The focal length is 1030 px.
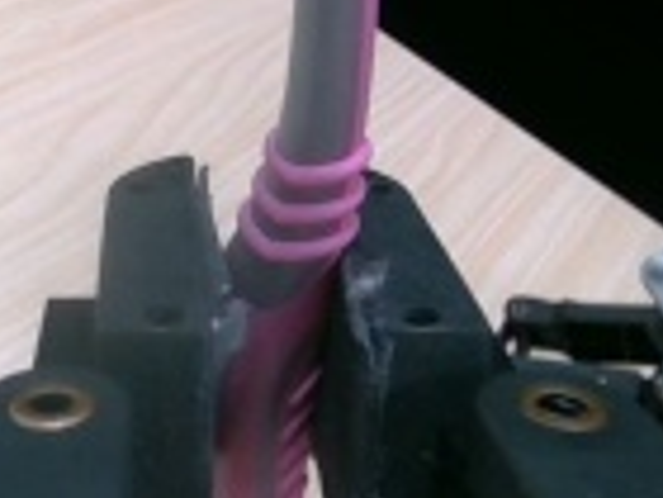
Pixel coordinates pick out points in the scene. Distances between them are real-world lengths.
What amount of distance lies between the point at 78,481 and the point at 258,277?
0.031 m

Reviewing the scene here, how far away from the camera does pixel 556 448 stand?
7.2 centimetres

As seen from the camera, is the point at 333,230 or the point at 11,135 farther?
the point at 11,135

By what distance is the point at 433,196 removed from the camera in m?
0.492

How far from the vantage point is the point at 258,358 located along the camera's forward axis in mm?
93

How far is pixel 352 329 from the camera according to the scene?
0.277 ft

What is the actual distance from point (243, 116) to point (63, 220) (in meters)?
0.125

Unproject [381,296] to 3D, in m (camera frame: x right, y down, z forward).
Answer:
(0.004, 0.004, 0.085)

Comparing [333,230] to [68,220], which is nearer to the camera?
[333,230]

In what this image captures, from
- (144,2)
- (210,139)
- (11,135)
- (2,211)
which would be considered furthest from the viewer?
(144,2)

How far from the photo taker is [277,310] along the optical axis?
0.300 ft

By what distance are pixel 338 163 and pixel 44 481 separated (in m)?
0.037

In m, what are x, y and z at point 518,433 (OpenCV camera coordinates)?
(0.012, 0.012, 0.073)

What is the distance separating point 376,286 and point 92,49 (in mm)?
402

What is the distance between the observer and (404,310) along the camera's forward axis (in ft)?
0.272

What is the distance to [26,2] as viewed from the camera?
46.3 cm

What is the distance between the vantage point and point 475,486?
0.252 ft

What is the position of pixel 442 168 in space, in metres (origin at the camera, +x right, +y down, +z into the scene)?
(0.052, -0.040, 0.514)

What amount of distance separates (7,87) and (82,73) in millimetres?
40

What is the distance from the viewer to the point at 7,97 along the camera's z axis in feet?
1.345

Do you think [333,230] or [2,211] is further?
[2,211]

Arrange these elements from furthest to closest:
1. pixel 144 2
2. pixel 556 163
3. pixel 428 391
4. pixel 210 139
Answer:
1. pixel 556 163
2. pixel 144 2
3. pixel 210 139
4. pixel 428 391
